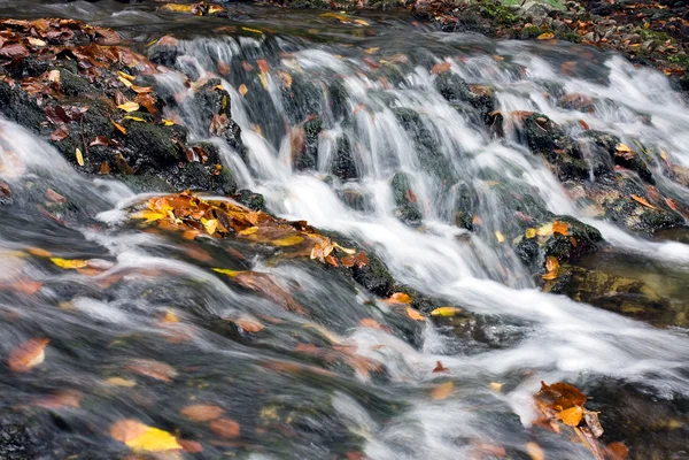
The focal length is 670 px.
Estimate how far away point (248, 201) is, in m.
5.875
